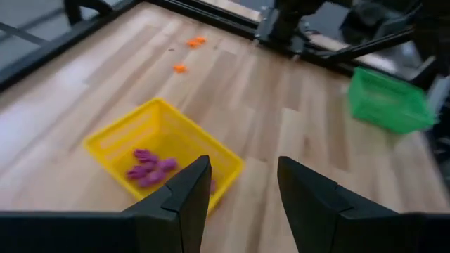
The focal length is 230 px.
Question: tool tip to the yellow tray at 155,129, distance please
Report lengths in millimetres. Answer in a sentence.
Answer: I estimate 249 millimeters.

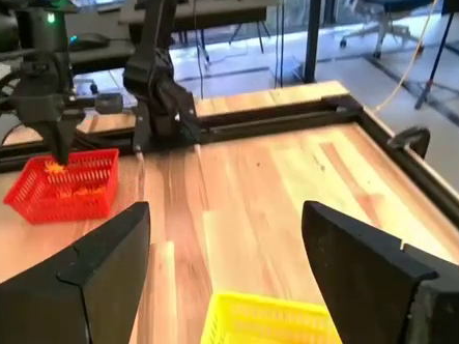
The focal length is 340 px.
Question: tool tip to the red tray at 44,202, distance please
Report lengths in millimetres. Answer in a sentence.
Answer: I estimate 436 millimeters.

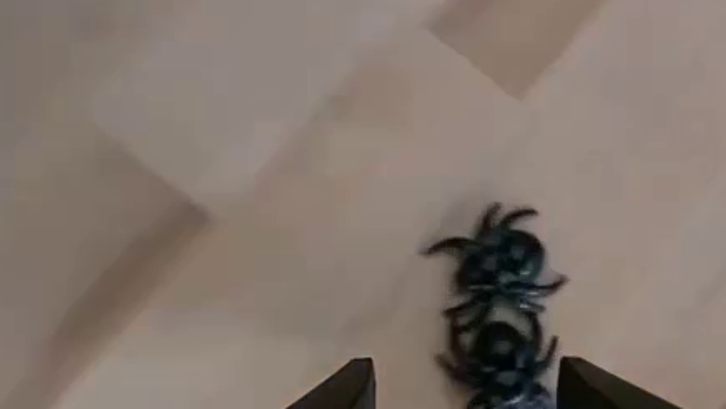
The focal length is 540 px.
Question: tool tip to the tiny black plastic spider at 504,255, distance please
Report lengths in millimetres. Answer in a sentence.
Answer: I estimate 33 millimeters.

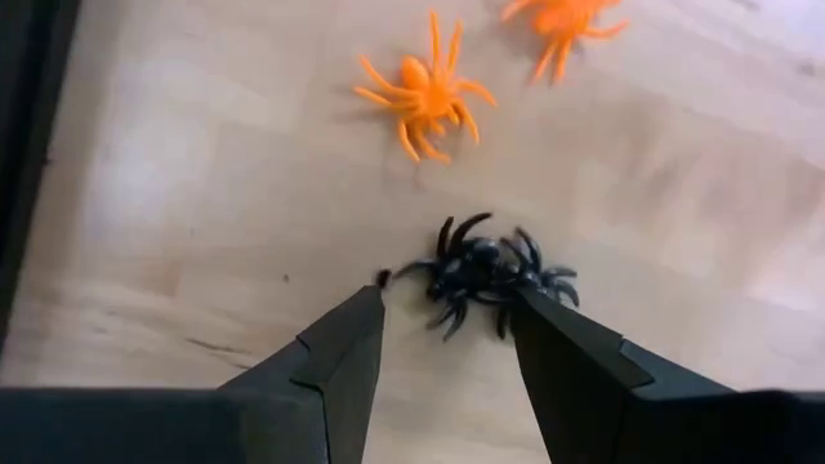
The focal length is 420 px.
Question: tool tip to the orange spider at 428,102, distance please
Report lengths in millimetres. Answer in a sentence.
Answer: I estimate 52 millimeters.

